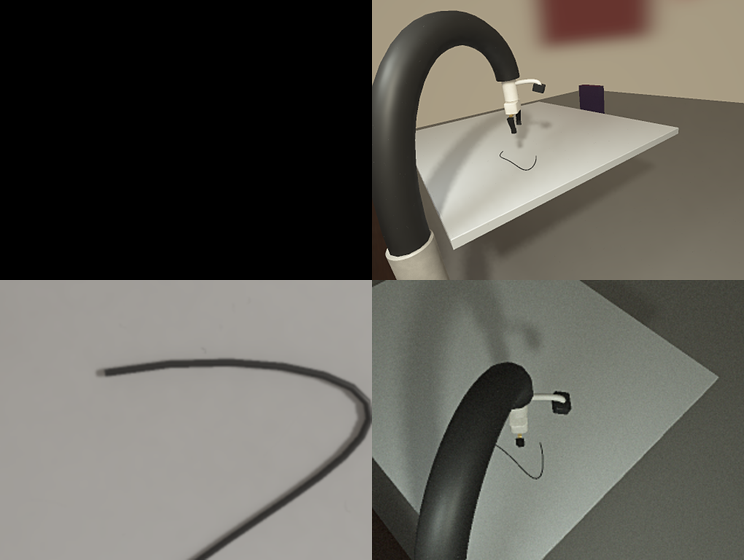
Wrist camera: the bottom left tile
Prompt: How far is the point at column 122, row 398 from where the picture was taken?
A) 535 mm
B) 252 mm
Response: B)

Prompt: what depth is the point at column 71, row 539 at
A) 1254 mm
B) 268 mm
C) 579 mm
Response: B)

Prompt: What distance is the point at column 17, row 411 from the camera at?
A) 520 mm
B) 362 mm
C) 252 mm
Response: C)

Prompt: Estimate depth: the point at column 176, row 521.
A) 483 mm
B) 266 mm
Response: B)

